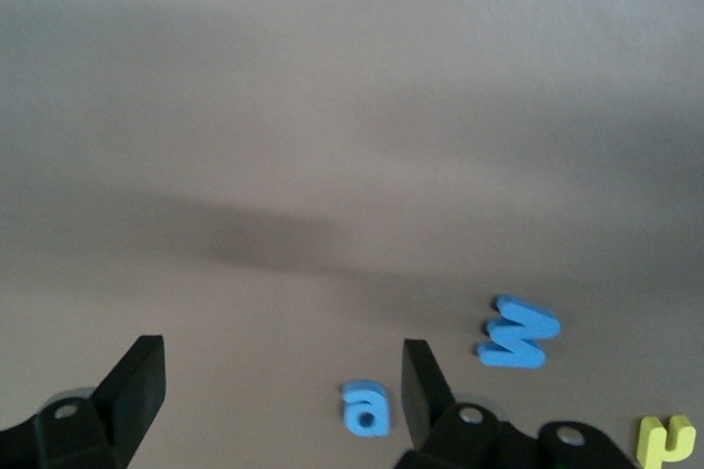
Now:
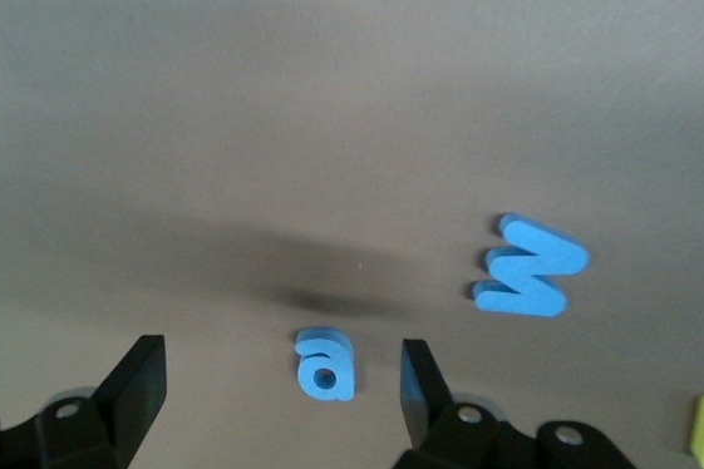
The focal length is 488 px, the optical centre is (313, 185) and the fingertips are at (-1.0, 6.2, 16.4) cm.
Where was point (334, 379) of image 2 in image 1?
[373, 420]
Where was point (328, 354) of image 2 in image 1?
[369, 401]
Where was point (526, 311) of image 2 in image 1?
[518, 365]
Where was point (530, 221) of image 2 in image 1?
[517, 301]
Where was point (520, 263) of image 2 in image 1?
[512, 331]
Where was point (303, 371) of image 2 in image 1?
[348, 415]
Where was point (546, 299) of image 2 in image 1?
[532, 355]
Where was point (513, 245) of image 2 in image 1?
[507, 318]
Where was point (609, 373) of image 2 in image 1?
[577, 406]
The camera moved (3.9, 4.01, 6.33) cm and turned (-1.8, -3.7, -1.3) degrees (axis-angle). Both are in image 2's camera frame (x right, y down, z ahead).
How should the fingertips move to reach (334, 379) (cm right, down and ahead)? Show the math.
Match in image 1: (373, 420)
Lens distortion: small
Corrected for the turn = (373, 420) rotated by (1.8, 3.7, 1.3) degrees = (399, 405)
Parallax in x = 399 − 334 = 65 px
Pixels from centre = 399 − 313 = 86 px
Depth = (focal length × move right − pixels from centre × move ahead) / parallax = (488 × 3.9 − 86 × 6.33) / 65 = (1903.2 − 544.38) / 65 = 1358.82 / 65 = 20.9 cm
Right of the camera = (x − centre x) × depth / focal length = (334 − 313) × 20.9 / 488 = 0.9 cm
Down from the camera = (y − centre y) × depth / focal length = (379 − 185) × 20.9 / 488 = 8.3 cm
Offset = (right, down, depth) − fingertips = (0.9, 8.3, 20.9) − (-1.0, 6.2, 16.4) = (1.9, 2.1, 4.5) cm
Is that point where the fingertips would close? no
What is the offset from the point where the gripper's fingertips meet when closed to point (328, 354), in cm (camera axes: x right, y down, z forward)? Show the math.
Match in image 1: (369, 401)
Lens distortion: small
Corrected for the turn = (369, 401) rotated by (1.8, 3.7, 1.3) degrees = (395, 386)
Parallax in x = 395 − 328 = 67 px
Pixels from centre = 395 − 313 = 82 px
Depth = (focal length × move right − pixels from centre × move ahead) / parallax = (488 × 3.9 − 82 × 6.33) / 67 = (1903.2 − 519.06) / 67 = 1384.14 / 67 = 20.7 cm
Right of the camera = (x − centre x) × depth / focal length = (328 − 313) × 20.7 / 488 = 0.6 cm
Down from the camera = (y − centre y) × depth / focal length = (354 − 185) × 20.7 / 488 = 7.2 cm
Offset = (right, down, depth) − fingertips = (0.6, 7.2, 20.7) − (-1.0, 6.2, 16.4) = (1.6, 1.0, 4.3) cm
Is that point where the fingertips would close? no
